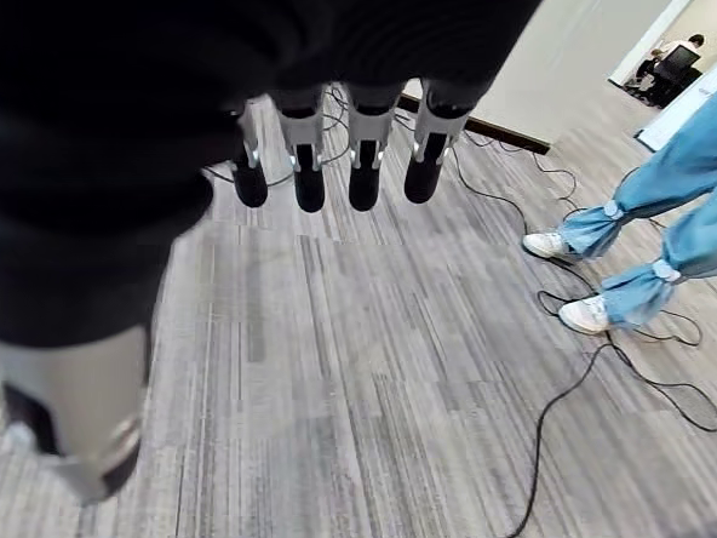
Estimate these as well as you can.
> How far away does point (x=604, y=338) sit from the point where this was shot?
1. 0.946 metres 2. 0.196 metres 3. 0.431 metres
1.
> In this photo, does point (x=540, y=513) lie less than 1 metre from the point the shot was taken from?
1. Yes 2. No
1.
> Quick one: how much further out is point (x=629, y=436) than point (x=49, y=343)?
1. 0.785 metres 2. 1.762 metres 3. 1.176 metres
1.
